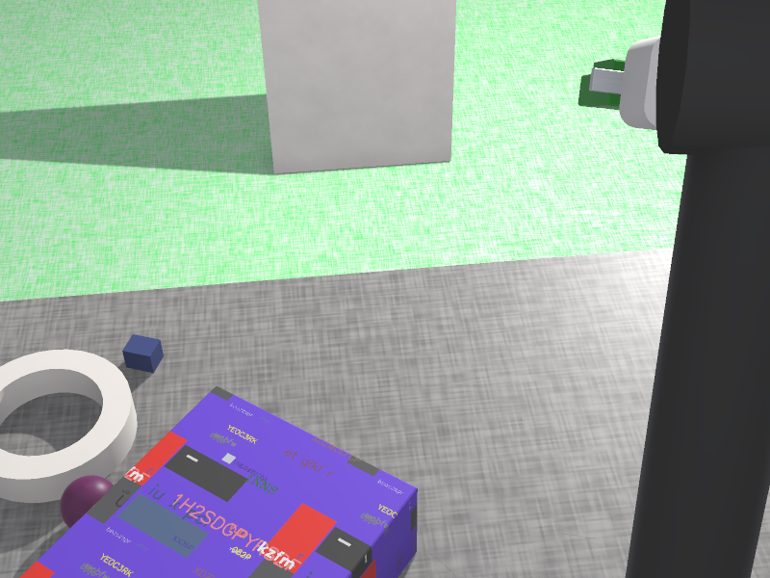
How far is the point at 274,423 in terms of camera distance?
67.2 cm

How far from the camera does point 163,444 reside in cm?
66.0

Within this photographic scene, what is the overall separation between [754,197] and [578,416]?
0.464 m

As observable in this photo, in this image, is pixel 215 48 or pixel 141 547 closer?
pixel 141 547

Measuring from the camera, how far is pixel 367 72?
2.003m

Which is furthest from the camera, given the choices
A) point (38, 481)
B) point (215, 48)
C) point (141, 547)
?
point (215, 48)

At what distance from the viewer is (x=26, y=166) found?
85.22 inches

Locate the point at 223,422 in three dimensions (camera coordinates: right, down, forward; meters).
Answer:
(-0.097, 0.080, 0.673)

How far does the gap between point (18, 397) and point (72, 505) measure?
129 millimetres

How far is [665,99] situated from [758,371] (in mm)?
85

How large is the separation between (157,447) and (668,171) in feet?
5.397

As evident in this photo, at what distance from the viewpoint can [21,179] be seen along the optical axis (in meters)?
2.132

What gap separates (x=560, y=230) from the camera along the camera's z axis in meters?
2.000

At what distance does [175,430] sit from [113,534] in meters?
0.078

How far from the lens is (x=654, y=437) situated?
0.360 metres

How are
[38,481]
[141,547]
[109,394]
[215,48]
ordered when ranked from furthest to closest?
[215,48]
[109,394]
[38,481]
[141,547]

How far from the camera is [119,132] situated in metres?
2.246

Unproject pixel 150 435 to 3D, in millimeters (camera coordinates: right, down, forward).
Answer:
(-157, 98, 748)

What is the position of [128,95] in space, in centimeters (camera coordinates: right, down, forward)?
(-53.9, -40.5, 234.6)

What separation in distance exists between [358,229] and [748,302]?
5.574ft

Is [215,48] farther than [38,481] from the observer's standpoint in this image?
Yes

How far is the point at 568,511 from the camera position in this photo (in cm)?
69.9

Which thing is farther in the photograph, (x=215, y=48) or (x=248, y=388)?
(x=215, y=48)
